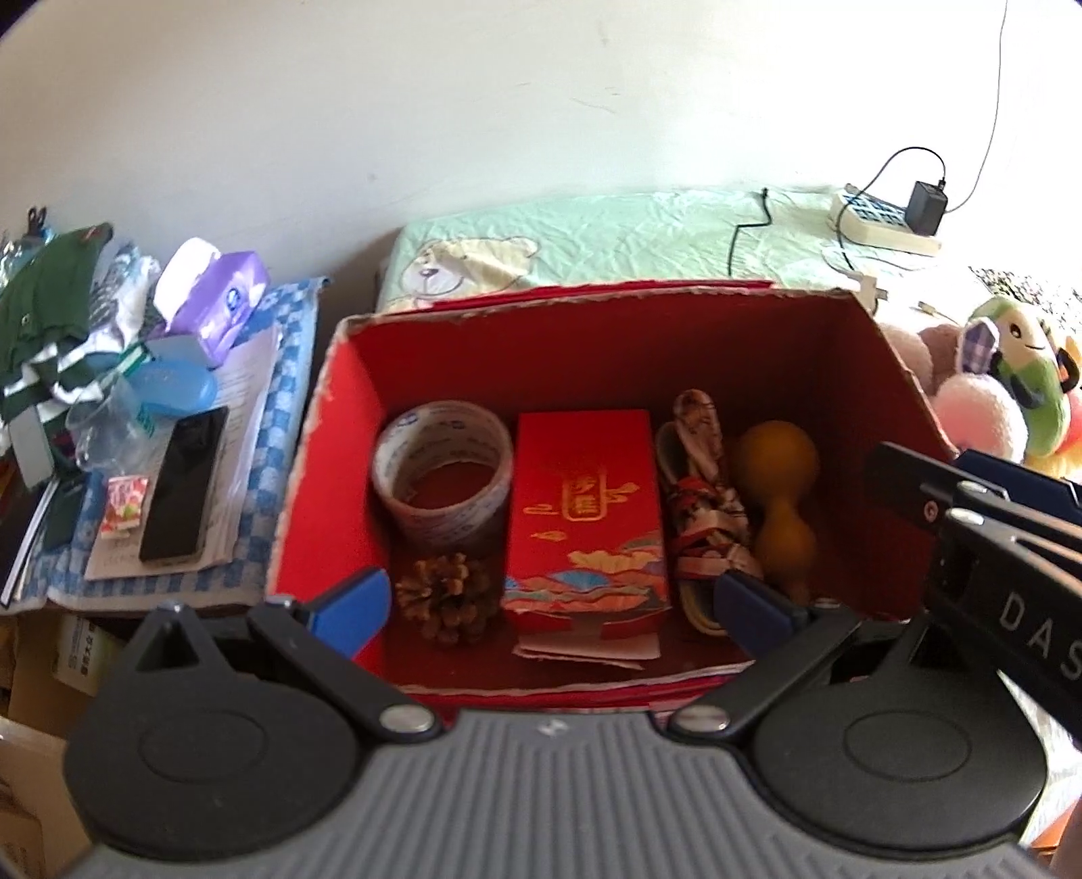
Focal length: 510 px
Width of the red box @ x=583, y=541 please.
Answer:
The breadth of the red box @ x=583, y=541 is about 78 mm.
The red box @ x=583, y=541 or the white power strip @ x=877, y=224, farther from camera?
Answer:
Checking the red box @ x=583, y=541 against the white power strip @ x=877, y=224, the farther from the camera turns out to be the white power strip.
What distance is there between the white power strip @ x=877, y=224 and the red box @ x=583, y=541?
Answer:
Between the white power strip @ x=877, y=224 and the red box @ x=583, y=541, the distance is 560 mm.
